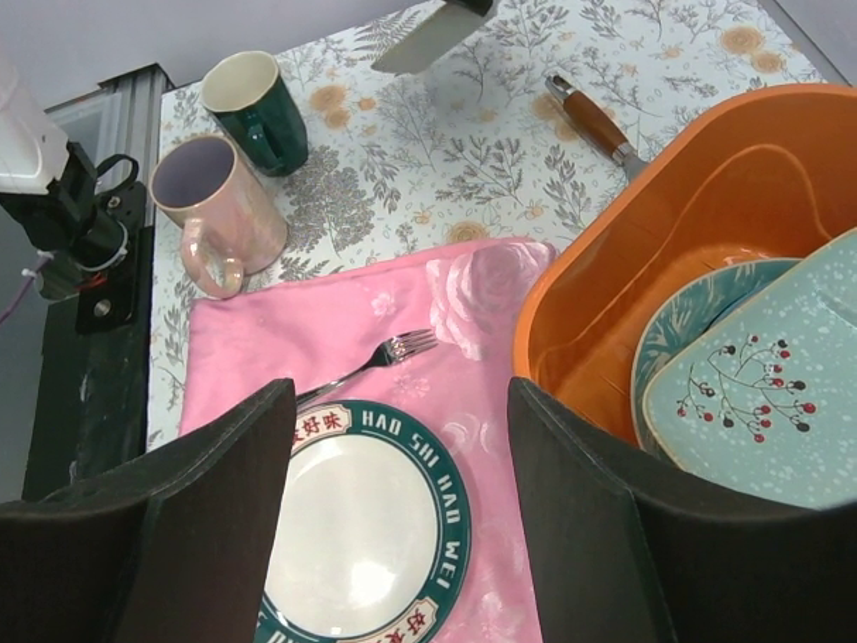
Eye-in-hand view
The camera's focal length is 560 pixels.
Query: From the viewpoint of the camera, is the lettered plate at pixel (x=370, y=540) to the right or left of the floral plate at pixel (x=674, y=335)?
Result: left
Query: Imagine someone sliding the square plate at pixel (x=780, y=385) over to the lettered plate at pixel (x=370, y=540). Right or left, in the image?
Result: left
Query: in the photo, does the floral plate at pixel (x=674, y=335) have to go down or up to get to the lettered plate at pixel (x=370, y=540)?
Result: down
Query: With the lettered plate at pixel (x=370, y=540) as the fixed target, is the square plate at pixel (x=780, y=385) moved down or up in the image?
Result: down
